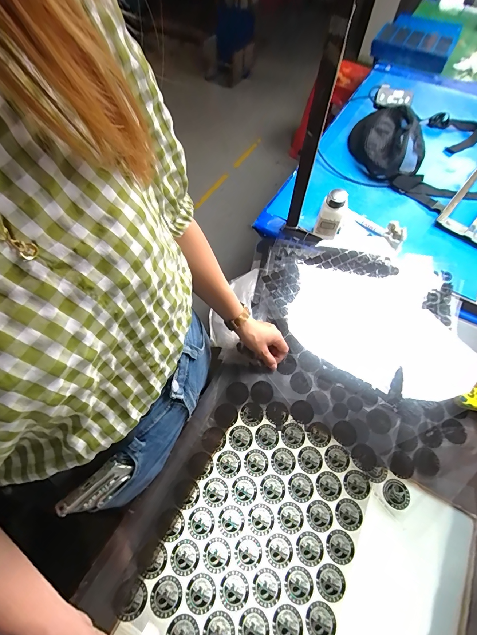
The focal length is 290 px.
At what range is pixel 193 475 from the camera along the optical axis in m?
0.485

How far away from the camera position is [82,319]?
188 millimetres

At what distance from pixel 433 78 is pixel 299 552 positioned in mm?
1390

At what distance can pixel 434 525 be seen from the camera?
45.7 cm

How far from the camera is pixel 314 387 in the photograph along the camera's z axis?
1.815 ft

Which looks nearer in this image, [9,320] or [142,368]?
[9,320]

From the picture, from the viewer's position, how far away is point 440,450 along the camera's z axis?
0.506 m

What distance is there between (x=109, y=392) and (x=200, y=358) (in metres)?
0.212

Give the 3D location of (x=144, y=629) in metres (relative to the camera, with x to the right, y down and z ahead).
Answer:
(-0.126, 0.419, 0.389)

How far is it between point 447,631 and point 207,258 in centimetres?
63.2

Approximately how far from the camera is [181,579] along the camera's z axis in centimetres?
40.7

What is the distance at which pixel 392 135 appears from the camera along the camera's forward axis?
76.6 centimetres

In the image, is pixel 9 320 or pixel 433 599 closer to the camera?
pixel 9 320

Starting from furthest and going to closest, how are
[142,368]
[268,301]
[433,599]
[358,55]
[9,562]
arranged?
[358,55]
[268,301]
[433,599]
[9,562]
[142,368]

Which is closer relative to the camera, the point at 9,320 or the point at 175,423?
the point at 9,320

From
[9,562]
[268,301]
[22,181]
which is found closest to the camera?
[22,181]

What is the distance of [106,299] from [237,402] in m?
0.390

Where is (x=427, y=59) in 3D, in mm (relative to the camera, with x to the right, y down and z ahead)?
(652, -892, 1002)

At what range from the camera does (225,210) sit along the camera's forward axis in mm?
2035

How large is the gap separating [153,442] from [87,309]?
26.9 centimetres

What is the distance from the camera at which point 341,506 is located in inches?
18.28

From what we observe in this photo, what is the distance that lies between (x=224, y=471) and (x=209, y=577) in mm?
135

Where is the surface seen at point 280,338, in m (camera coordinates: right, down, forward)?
(0.079, 0.040, 0.549)
